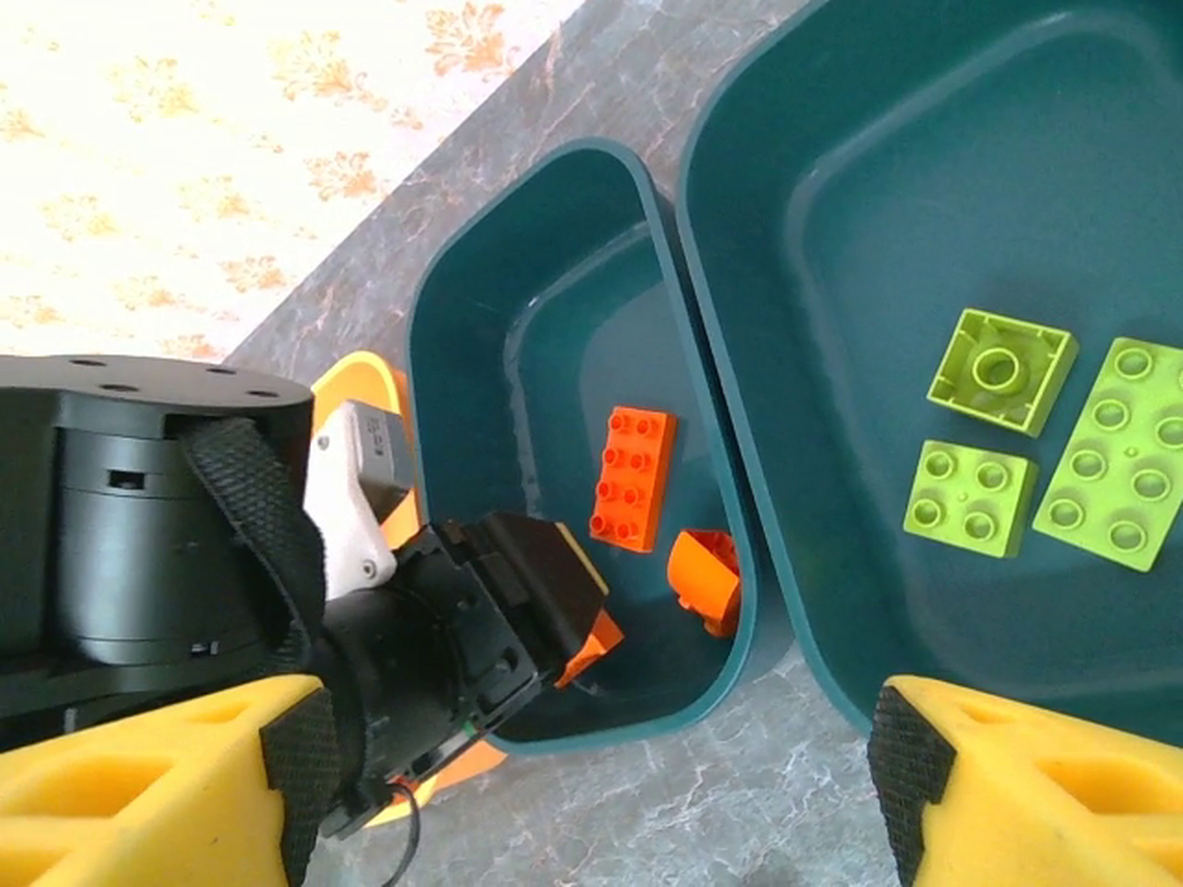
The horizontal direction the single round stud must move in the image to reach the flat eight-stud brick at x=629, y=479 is left.
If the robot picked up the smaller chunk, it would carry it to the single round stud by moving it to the right in the frame.
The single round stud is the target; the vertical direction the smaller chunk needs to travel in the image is up.
